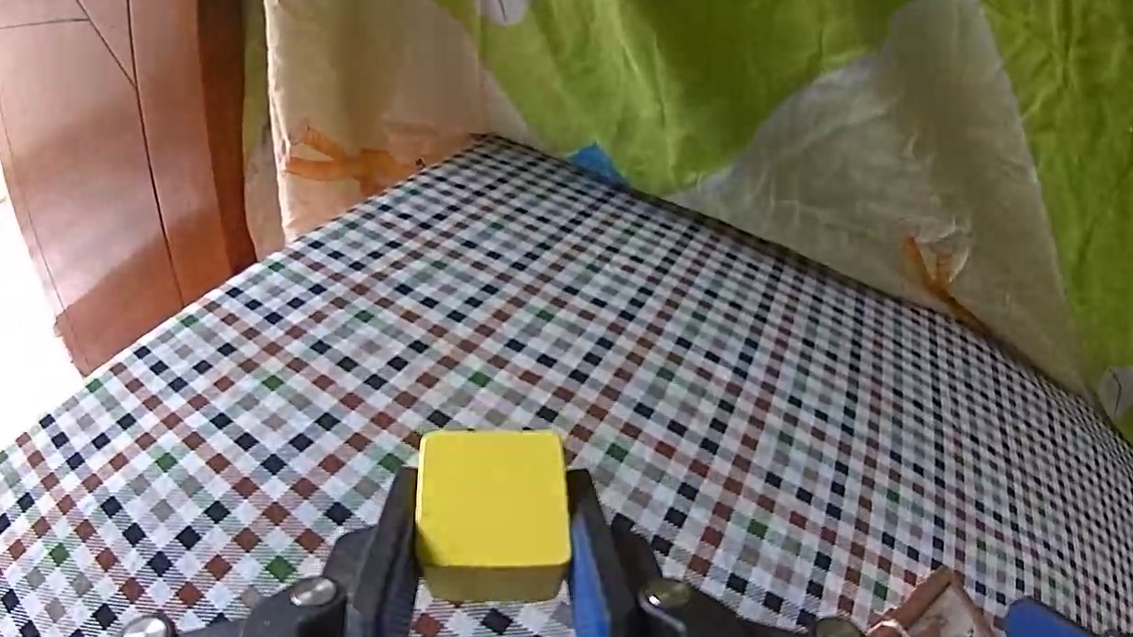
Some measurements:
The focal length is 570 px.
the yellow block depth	10.4 cm.
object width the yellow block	2.8 cm.
